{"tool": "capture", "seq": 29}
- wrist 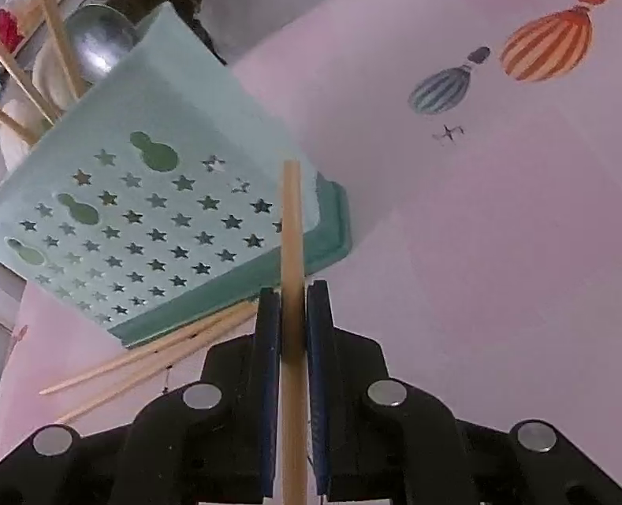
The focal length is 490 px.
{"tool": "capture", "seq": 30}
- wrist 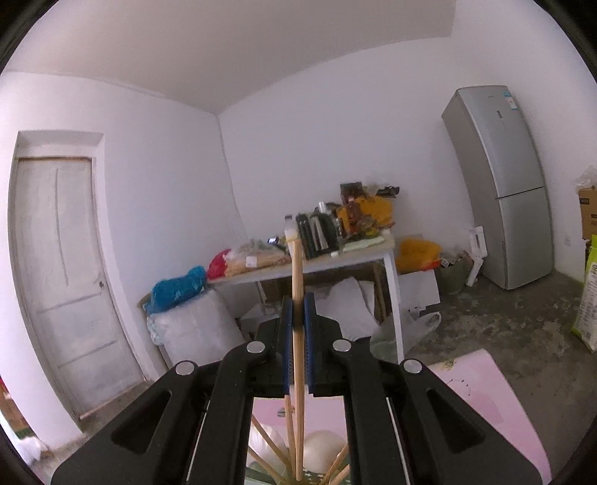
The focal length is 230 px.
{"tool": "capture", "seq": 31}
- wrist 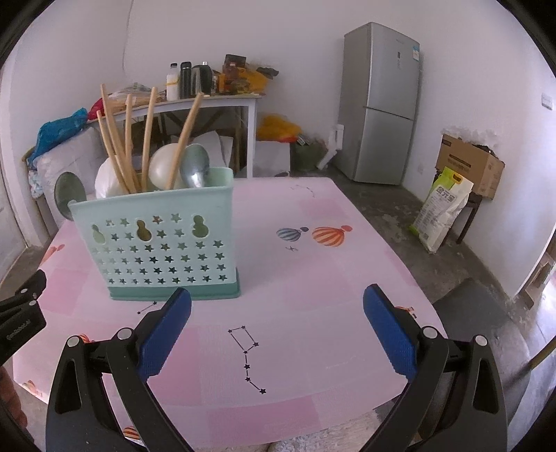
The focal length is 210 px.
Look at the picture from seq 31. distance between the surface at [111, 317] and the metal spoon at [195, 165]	9 inches.
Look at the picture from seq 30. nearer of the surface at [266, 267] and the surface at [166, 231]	The surface at [266, 267].
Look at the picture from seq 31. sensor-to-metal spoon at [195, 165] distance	8 inches.
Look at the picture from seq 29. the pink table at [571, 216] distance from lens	7 inches.
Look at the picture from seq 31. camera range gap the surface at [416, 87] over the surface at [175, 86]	19 inches.
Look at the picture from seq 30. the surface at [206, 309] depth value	43 inches.
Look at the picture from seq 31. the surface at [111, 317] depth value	8 inches.
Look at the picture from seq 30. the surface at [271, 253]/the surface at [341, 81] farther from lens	The surface at [341, 81].
